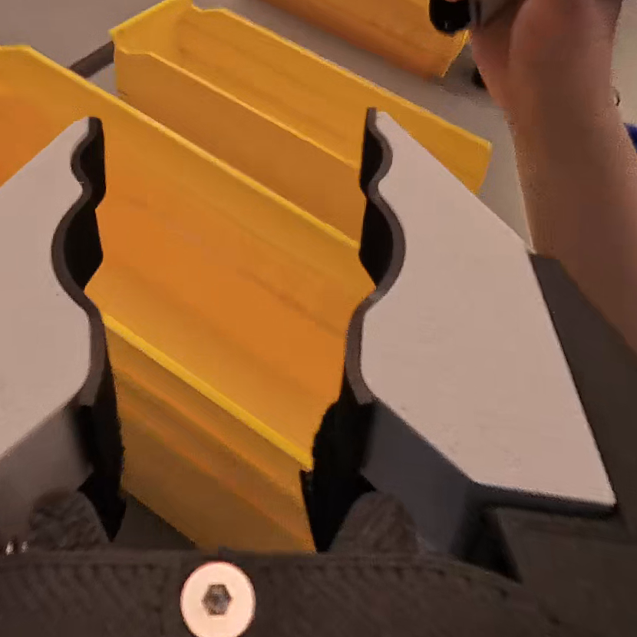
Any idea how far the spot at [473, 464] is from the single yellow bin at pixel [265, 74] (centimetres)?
47.3

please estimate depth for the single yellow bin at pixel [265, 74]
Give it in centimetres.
48.6

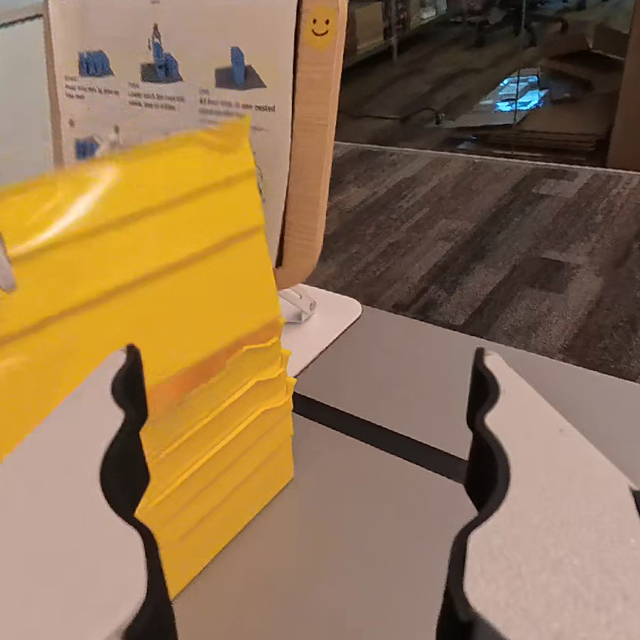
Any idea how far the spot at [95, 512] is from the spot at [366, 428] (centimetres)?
44.2

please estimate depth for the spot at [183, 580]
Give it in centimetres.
39.1

